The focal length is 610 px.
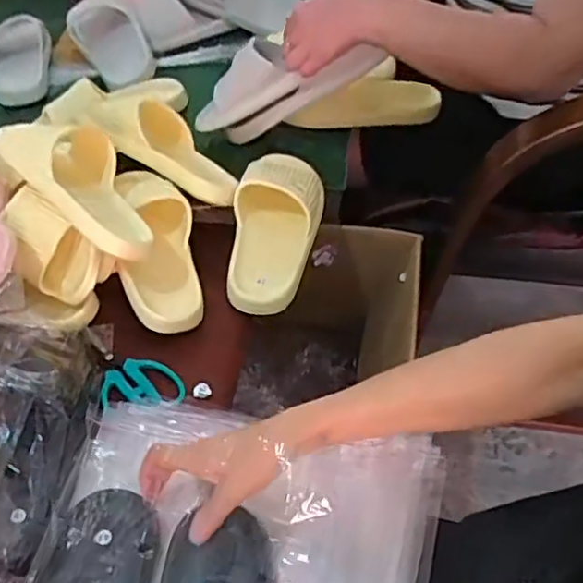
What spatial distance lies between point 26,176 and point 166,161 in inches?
7.43

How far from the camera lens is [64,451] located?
1.853 feet

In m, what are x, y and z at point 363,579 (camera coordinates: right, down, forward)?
(0.057, 0.234, 0.462)

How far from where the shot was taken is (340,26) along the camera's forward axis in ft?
2.68

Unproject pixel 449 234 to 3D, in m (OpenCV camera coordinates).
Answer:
(0.237, -0.072, 1.005)

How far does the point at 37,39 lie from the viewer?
119.1 cm

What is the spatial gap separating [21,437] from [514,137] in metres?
0.70

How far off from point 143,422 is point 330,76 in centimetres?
53.1

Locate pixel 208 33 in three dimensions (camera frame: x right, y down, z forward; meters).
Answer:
(-0.161, -0.447, 1.217)

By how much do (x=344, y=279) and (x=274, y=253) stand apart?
0.24m

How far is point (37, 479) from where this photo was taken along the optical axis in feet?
1.79

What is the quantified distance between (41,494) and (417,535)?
0.35 meters

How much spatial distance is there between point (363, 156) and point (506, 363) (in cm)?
65.0

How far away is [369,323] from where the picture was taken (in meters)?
1.07

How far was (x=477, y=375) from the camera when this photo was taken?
435 mm

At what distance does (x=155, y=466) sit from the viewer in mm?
496

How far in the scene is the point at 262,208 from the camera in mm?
810

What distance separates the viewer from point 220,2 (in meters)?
1.20
